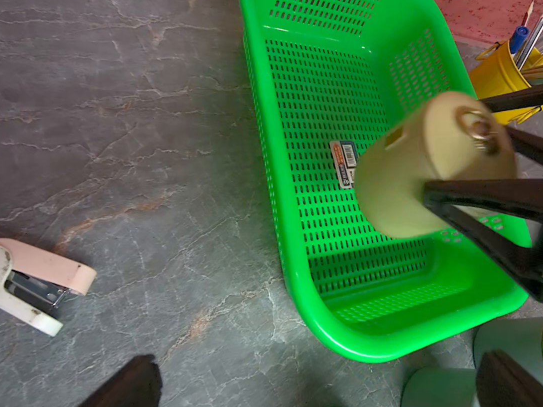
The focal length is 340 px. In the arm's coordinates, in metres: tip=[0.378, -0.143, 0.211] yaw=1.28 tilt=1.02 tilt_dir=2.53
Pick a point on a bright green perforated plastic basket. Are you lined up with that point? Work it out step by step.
Bright green perforated plastic basket: pixel (367, 336)
Spot straight below the gripper: (196, 364)
Offset right in the image ≈ 0.090 m
Offset up in the image ≈ 0.017 m
Image right, in the arm's axes = (cos(yaw), sin(yaw)) = (cos(1.28), sin(1.28)) = (0.287, 0.958)
Image up, in the arm's axes = (-sin(yaw), cos(yaw)) = (-0.958, 0.287)
Move = offset right * image right + offset up * image up = 0.090 * (0.287, 0.958) + 0.017 * (-0.958, 0.287) = (0.010, 0.091) m
Target = tip + move = (0.378, -0.143) + (0.010, 0.091) = (0.388, -0.052) m
Length of the move = sqrt(0.010^2 + 0.091^2) = 0.092 m
Lined up (within 0.02 m)? 0.092 >= 0.02, so no
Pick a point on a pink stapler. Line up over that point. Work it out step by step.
Pink stapler: pixel (24, 280)
Spot straight below the gripper: (196, 364)
Offset right in the image ≈ -0.116 m
Offset up in the image ≈ 0.045 m
Image right, in the arm's axes = (cos(yaw), sin(yaw)) = (cos(1.28), sin(1.28)) = (0.287, 0.958)
Image up, in the arm's axes = (-sin(yaw), cos(yaw)) = (-0.958, 0.287)
Move = offset right * image right + offset up * image up = -0.116 * (0.287, 0.958) + 0.045 * (-0.958, 0.287) = (-0.076, -0.098) m
Target = tip + move = (0.378, -0.143) + (-0.076, -0.098) = (0.302, -0.241) m
Length of the move = sqrt((-0.076)^2 + (-0.098)^2) = 0.124 m
Already lined up (within 0.02 m)? 0.124 >= 0.02, so no
